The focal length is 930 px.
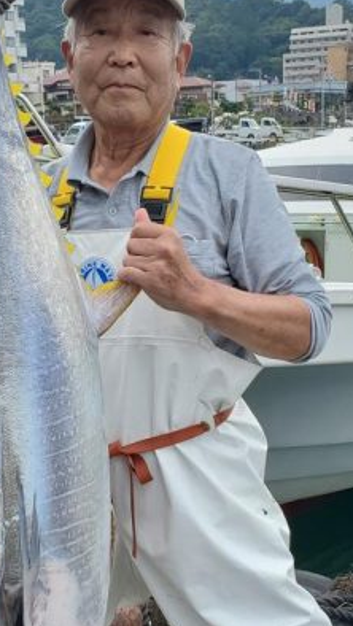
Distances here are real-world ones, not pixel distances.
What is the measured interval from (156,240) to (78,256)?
0.40 meters

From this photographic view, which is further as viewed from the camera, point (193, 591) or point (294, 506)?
point (294, 506)

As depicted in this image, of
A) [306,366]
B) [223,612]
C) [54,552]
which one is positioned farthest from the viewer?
[306,366]

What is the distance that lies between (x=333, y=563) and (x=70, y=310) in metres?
5.57

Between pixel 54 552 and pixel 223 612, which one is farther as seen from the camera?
pixel 223 612

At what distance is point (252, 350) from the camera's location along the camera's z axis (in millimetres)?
1911

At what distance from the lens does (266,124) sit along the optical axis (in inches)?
1836

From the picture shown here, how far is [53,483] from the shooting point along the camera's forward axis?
143 cm

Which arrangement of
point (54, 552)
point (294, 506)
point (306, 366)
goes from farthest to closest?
point (294, 506) → point (306, 366) → point (54, 552)

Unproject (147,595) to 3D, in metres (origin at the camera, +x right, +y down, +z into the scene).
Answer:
(-0.07, 0.72, 2.31)

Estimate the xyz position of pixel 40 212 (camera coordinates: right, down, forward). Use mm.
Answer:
(-244, -180, 1665)

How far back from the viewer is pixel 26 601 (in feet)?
4.46

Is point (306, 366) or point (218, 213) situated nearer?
point (218, 213)

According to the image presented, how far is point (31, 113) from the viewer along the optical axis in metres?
3.14

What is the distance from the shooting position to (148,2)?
2.01 m

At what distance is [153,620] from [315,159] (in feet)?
17.4

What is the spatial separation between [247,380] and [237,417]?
0.09 metres

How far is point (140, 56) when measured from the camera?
1990mm

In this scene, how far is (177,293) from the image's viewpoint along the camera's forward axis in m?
1.71

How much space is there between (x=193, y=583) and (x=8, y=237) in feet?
2.74

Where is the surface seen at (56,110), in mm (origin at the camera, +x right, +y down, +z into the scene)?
(-7163, -11976, 55829)

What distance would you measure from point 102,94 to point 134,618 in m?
1.67

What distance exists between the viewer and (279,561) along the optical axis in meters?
1.95
